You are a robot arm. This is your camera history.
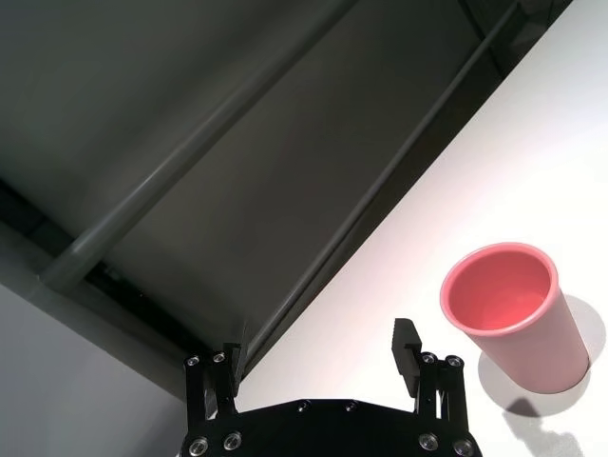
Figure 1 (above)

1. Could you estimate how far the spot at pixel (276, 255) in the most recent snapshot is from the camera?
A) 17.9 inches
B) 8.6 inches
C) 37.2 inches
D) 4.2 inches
C
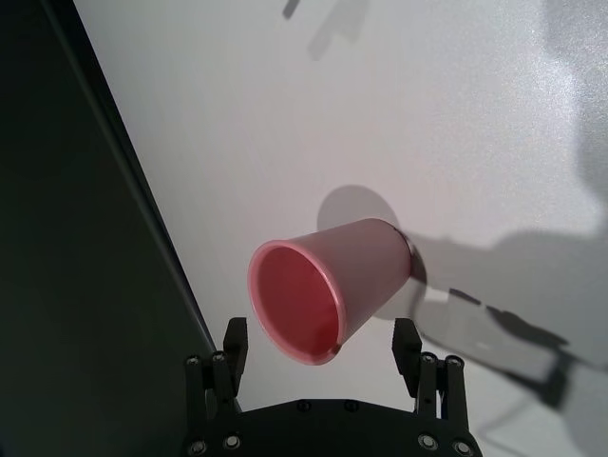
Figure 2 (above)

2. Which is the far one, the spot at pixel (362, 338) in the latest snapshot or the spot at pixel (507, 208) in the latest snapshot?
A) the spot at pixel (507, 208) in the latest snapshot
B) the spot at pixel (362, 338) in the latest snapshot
B
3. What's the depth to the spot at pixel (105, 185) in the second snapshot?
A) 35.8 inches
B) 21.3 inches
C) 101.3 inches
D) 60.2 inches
A
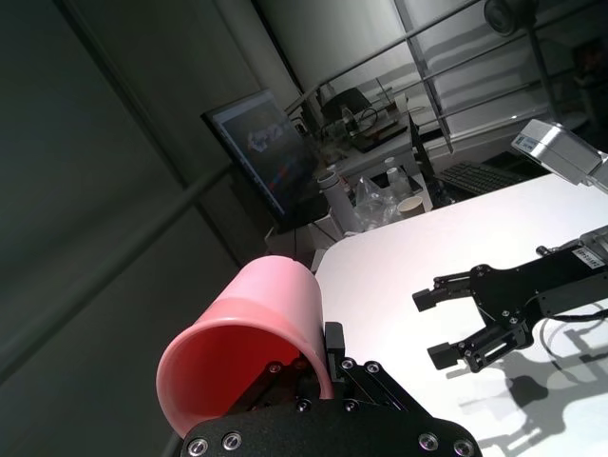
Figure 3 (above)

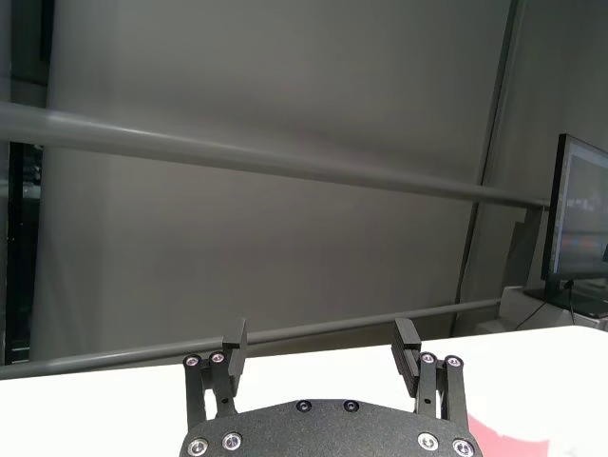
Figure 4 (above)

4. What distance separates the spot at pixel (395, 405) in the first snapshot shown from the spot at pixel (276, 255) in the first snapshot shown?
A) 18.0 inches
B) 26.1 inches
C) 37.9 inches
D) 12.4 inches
B
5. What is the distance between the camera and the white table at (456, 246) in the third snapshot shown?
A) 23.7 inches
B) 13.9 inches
A
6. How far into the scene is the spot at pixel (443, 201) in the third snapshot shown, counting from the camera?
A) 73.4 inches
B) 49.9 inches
B
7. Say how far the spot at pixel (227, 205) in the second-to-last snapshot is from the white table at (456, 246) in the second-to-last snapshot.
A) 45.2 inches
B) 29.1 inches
A
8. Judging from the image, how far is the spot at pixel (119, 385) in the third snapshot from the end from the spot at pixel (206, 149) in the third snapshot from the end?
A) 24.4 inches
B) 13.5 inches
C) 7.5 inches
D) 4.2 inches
A
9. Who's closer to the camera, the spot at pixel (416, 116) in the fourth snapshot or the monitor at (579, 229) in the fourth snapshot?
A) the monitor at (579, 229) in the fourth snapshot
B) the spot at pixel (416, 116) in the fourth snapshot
A
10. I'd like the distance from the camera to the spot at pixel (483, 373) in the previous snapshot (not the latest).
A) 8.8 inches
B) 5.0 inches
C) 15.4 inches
C
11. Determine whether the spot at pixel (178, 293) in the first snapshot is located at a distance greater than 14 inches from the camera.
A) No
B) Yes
B
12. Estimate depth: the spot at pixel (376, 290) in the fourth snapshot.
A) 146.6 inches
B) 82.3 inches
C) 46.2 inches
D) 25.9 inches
C
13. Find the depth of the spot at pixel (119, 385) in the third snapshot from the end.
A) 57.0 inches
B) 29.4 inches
B
